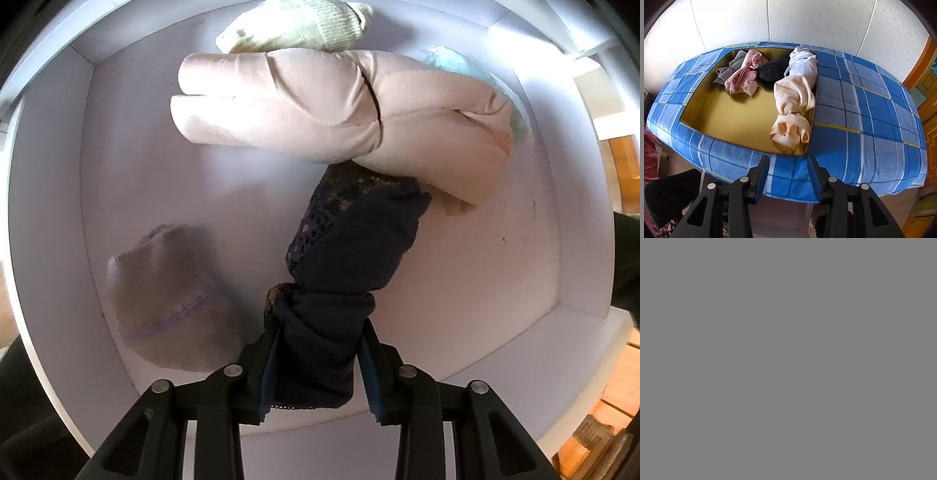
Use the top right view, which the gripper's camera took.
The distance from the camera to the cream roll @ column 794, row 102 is 200 millimeters.
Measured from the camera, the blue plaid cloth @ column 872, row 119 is 239 millimeters away.
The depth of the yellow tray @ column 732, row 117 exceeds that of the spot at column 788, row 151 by 42 millimeters.
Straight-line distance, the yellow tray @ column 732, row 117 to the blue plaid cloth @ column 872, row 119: 357 millimeters.
